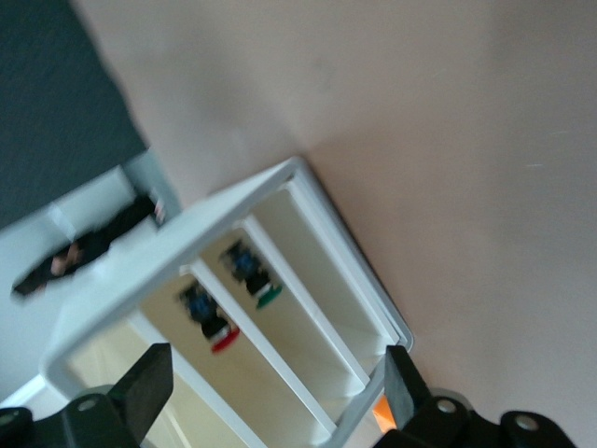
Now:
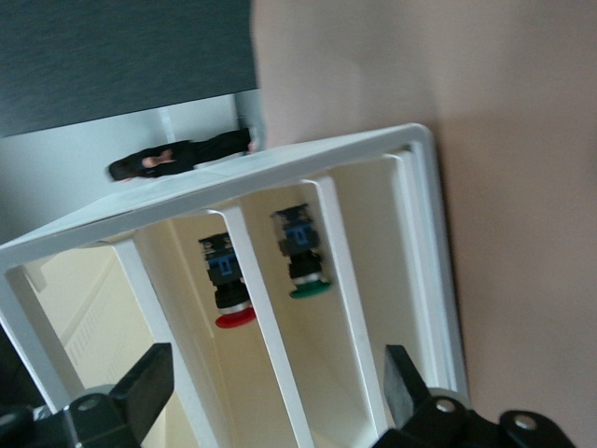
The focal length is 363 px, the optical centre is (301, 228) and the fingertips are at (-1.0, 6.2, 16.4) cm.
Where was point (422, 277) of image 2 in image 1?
[339, 257]
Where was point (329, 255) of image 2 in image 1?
[271, 267]
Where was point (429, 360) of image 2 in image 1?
[373, 316]
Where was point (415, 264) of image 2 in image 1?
[331, 250]
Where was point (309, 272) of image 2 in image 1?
[262, 285]
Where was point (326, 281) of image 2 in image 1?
[276, 286]
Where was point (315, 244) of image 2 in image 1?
[259, 263]
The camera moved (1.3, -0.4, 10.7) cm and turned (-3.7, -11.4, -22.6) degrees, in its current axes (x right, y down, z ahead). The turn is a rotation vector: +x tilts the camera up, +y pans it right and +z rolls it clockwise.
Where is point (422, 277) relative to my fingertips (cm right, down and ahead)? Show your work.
Same point in image 1: (339, 257)
Lens distortion: small, but the parallax is too slight for a reliable depth
Estimated depth ≈ 29.6 cm
Right of the camera = (x - centre x) · depth / focal length = (422 - 301) · 29.6 / 363 = 9.9 cm
Down from the camera = (y - centre y) · depth / focal length = (277 - 228) · 29.6 / 363 = 4.0 cm
Offset = (right, down, depth) - fingertips = (9.9, 4.0, 29.6) - (-1.0, 6.2, 16.4) = (10.9, -2.2, 13.2) cm
If I closed now, would that point be between the fingertips? no
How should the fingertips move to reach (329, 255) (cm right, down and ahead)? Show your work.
Same point in image 1: (271, 267)
Lens distortion: small
Corrected for the turn = (271, 267) rotated by (3.7, 11.4, 22.6) degrees = (334, 244)
Disparity in y = 244 - 255 = -11 px
Pixels from centre = 244 - 228 = 16 px
Depth = (focal length · move down - pixels from centre · move ahead) / disparity = (363 · (-0.4) - 16 · 10.7) / (-11) = (-145.2 - 171.2) / (-11) = -316.4 / (-11) = 28.8 cm
Right of the camera = (x - centre x) · depth / focal length = (329 - 301) · 28.8 / 363 = 2.2 cm
Down from the camera = (y - centre y) · depth / focal length = (255 - 228) · 28.8 / 363 = 2.1 cm
Offset = (right, down, depth) - fingertips = (2.2, 2.1, 28.8) - (-1.0, 6.2, 16.4) = (3.2, -4.1, 12.4) cm
If I closed now, would that point be between the fingertips? no
